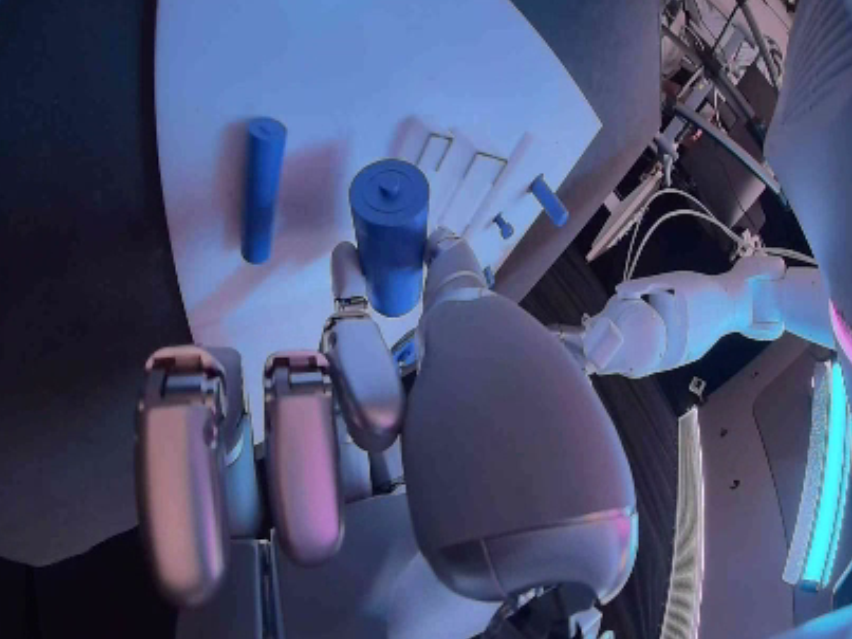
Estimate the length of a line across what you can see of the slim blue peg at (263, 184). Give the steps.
Real size ≈ 5.0 cm
Edges: (259, 263), (267, 118)
Size in the image = sqrt((267 - 259)^2 + (263 - 118)^2) = 145 px
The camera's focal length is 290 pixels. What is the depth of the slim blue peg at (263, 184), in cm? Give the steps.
Depth = focal length * real size / size in the image = 290 * 5.0 / 145 = 10.0 cm
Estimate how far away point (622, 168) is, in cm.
48.1
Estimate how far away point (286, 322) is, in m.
0.182
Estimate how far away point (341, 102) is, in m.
0.100
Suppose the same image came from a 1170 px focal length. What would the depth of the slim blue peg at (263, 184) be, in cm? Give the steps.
Depth = focal length * real size / size in the image = 1170 * 5.0 / 145 = 40.3 cm
